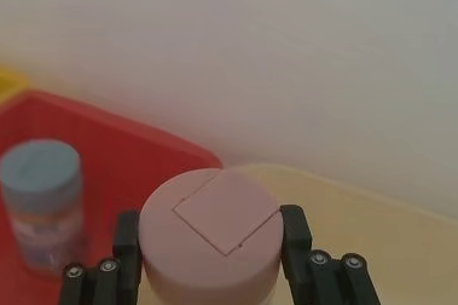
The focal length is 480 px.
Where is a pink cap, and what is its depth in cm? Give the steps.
Location: (209, 224)
Opposite edges: (140, 243), (280, 243)
Apparent size = 280 - 140 = 140 px
Actual size ≈ 4.6 cm
Depth = focal length * actual size / apparent size = 480 * 4.6 / 140 = 15.8 cm
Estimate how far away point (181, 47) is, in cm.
34.9
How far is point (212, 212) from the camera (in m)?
0.164
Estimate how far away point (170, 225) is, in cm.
16.1
